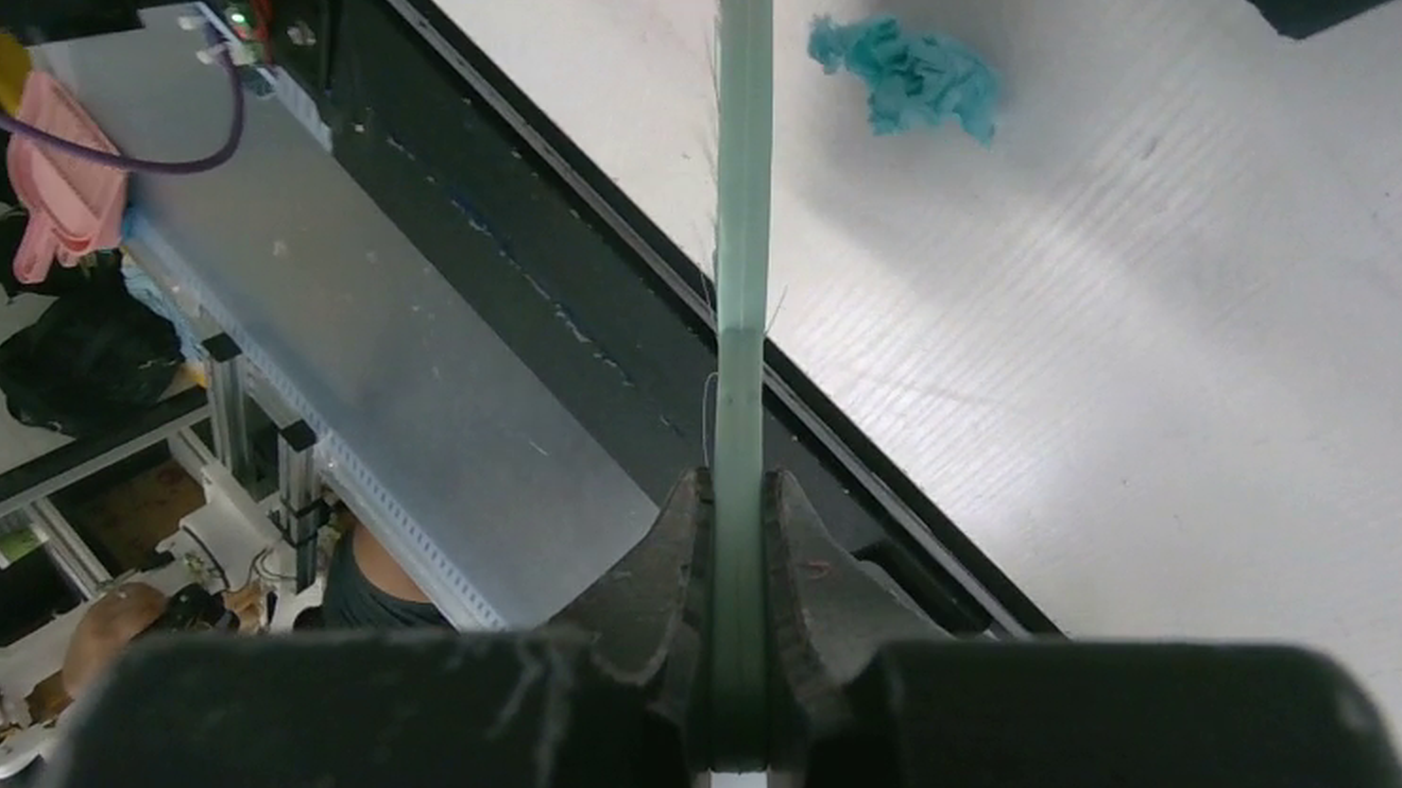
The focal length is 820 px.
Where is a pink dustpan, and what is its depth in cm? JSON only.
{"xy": [67, 188], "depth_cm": 78.1}
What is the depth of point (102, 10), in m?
0.412
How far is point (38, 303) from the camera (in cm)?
233.4
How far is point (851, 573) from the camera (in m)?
0.094
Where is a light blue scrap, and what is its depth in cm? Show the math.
Position in the image: (928, 78)
Endpoints: (898, 133), (907, 31)
Size in the image = √((907 - 898)² + (133 - 31)²) = 102 px
Real size ≈ 3.1 cm
Depth = focal length · real size / size in the image = 820 · 3.1 / 102 = 24.9 cm
